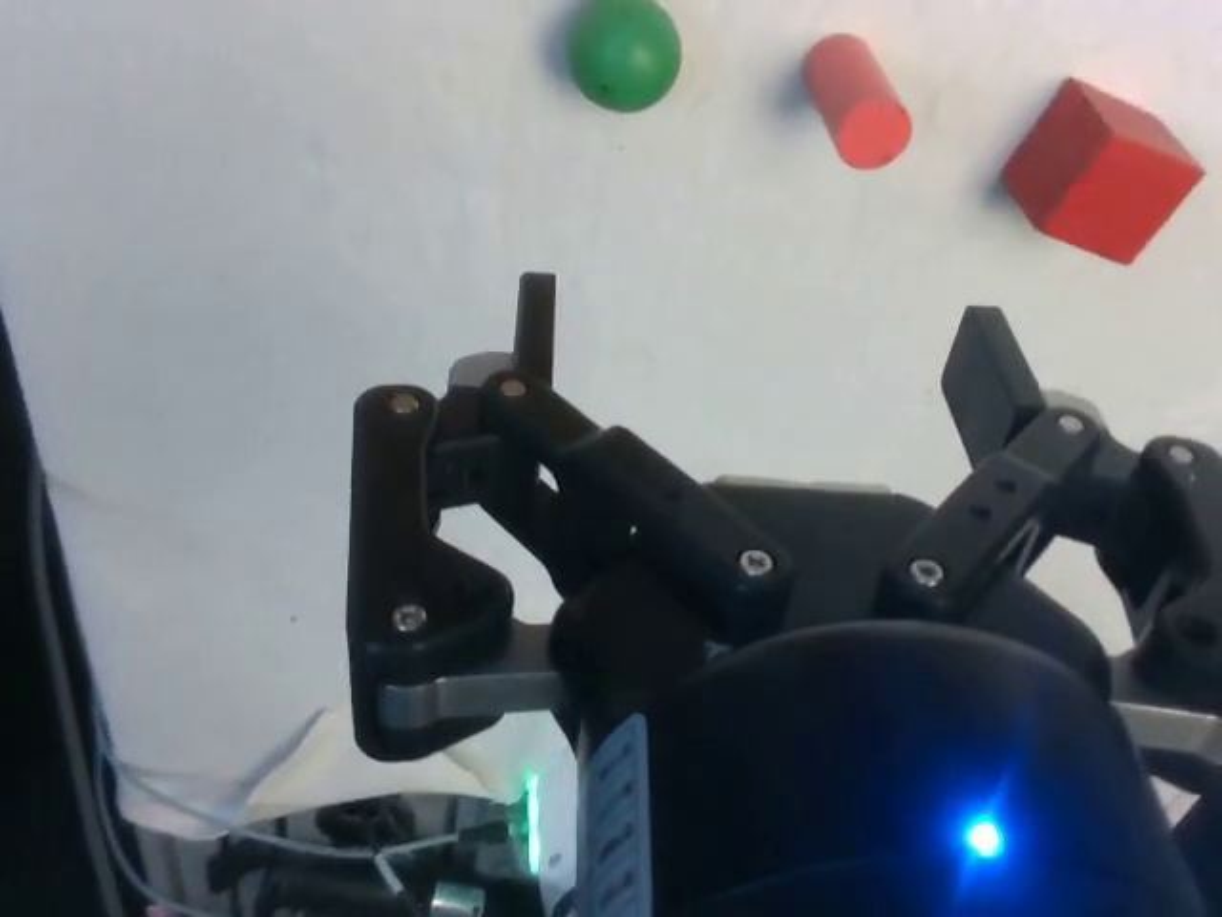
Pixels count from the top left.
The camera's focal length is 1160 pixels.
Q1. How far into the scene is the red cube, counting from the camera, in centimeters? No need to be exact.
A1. 47 centimetres

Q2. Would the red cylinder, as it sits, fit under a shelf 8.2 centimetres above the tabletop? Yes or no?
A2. yes

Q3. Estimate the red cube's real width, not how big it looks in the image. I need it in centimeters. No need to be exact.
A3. 7 centimetres

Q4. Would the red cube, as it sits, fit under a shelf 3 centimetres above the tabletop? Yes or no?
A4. no

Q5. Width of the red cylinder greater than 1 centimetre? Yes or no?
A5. yes

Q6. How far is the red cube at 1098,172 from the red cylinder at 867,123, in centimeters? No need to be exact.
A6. 11 centimetres

